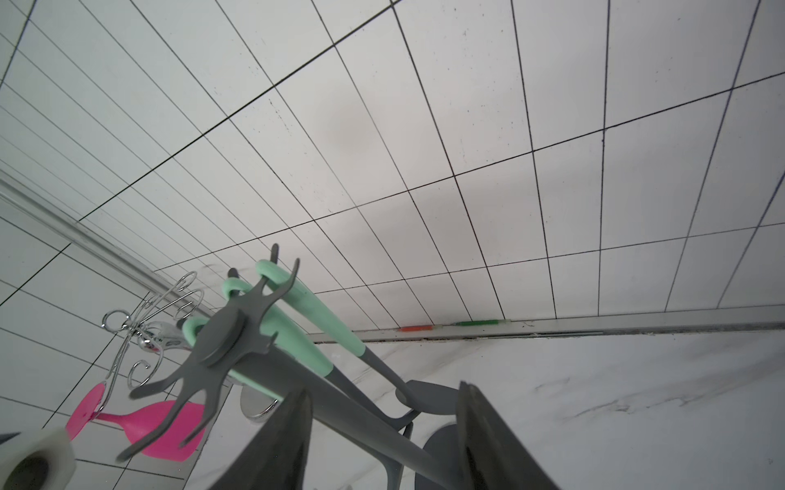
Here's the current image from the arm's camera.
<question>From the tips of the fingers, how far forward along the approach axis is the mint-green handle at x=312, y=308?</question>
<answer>8.2 cm</answer>
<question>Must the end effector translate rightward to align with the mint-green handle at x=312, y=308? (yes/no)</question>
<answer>no</answer>
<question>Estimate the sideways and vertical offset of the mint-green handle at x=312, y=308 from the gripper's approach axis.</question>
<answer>left: 4.7 cm, down: 2.8 cm</answer>
